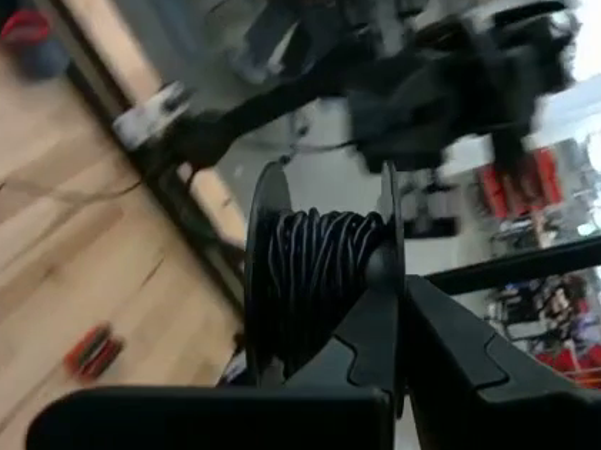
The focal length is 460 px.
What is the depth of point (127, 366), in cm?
64.0
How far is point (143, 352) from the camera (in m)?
0.668
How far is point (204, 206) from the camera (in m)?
0.860
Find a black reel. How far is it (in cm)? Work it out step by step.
Location: (320, 255)
Opposite edges: (246, 273), (404, 275)
Span in the image = sqrt((404 - 246)**2 + (275 - 273)**2) = 158 px
Physical span ~ 3.8 cm
Distance = focal length * physical span / span in the image = 460 * 3.8 / 158 = 11.1 cm
